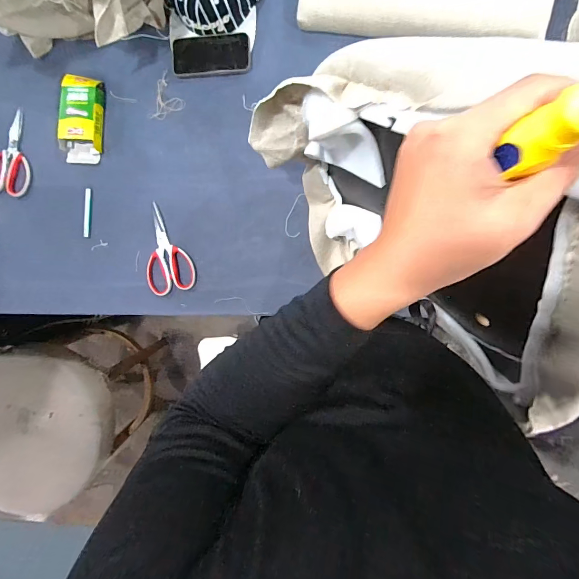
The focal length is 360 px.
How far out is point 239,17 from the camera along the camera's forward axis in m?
0.646

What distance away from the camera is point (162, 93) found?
2.250 feet

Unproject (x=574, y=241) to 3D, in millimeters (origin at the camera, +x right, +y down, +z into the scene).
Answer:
(221, -40, 282)

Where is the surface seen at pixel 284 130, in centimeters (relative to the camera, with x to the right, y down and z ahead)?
(-0.8, -24.1, 50.3)

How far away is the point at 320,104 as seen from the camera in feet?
1.299

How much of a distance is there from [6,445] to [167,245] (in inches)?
31.76

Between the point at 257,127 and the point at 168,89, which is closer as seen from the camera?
the point at 257,127

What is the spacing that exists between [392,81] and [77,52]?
0.718 m

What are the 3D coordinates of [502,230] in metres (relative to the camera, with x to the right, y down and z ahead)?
(0.116, -0.035, 0.198)

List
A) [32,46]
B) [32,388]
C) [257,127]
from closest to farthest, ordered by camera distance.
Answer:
[257,127]
[32,46]
[32,388]

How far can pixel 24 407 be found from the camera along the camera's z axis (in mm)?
1015

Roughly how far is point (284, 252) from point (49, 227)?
573 mm

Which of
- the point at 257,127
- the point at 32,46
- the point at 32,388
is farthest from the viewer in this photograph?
the point at 32,388

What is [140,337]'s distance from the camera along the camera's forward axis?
63.67 inches

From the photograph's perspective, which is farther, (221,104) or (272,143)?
(221,104)

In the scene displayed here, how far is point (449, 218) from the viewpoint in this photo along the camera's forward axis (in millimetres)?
198

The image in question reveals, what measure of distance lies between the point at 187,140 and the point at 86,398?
0.821 meters

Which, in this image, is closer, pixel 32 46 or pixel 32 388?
pixel 32 46

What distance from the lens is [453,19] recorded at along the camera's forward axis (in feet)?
1.930

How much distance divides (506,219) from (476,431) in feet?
0.831

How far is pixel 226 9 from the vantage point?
1.979ft

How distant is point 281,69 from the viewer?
0.663m

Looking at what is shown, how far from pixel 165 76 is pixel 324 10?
0.341 meters
